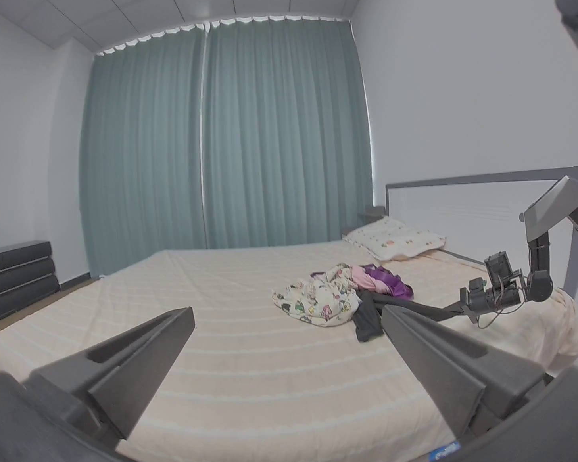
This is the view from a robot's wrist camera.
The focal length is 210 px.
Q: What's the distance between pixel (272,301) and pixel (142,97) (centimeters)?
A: 242 centimetres
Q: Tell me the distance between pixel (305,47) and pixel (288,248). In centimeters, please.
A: 209 centimetres
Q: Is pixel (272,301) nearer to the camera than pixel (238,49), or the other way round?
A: Pixel (272,301)
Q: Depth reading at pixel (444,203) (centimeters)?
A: 102 centimetres
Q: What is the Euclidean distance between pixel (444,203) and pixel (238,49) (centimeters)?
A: 235 centimetres
